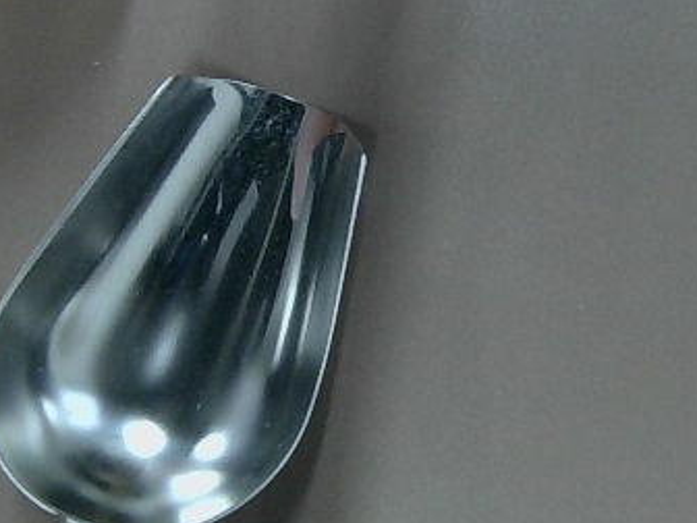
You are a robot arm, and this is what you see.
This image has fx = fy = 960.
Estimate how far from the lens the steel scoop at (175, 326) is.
approximately 30.5 cm
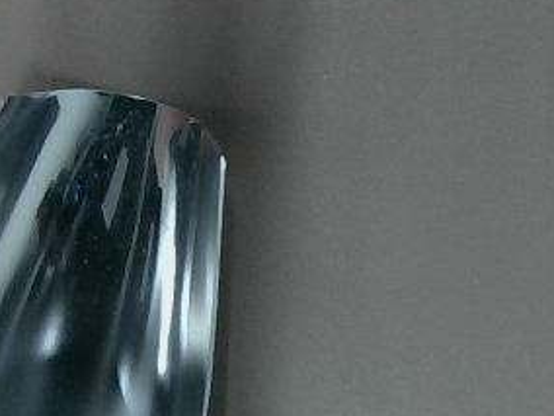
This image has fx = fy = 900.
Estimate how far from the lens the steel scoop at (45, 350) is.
approximately 26.9 cm
